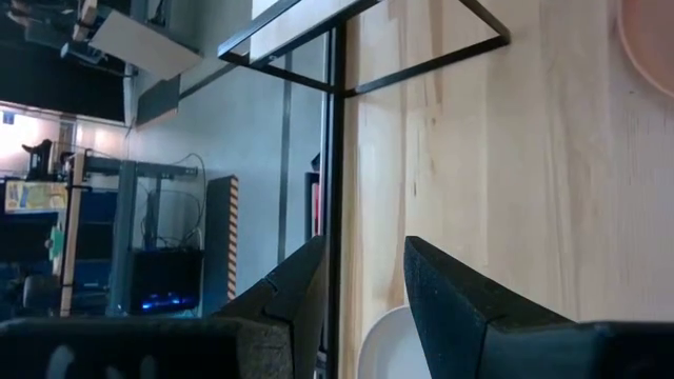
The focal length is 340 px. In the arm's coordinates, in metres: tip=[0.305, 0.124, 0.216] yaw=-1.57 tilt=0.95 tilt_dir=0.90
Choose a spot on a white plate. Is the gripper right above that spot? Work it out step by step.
White plate: pixel (392, 353)
Going straight down, the gripper lands at: (570, 252)
Gap right in the picture ≈ -0.175 m
Gap up in the picture ≈ -0.106 m
Picture right, in the arm's axes = (cos(yaw), sin(yaw)) = (cos(-1.57), sin(-1.57)) = (0.001, -1.000)
Picture up, in the arm's axes = (-sin(yaw), cos(yaw)) = (1.000, 0.001)
Move = gap right × picture right + gap up × picture up = -0.175 × (0.001, -1.000) + (-0.106) × (1.000, 0.001) = (-0.106, 0.175) m
New position = tip + move = (0.305, 0.124) + (-0.106, 0.175) = (0.199, 0.299) m
Distance to move = √((-0.106)² + 0.175²) = 0.205 m
Lined up (within 0.02 m)? 0.205 ≥ 0.02, so no
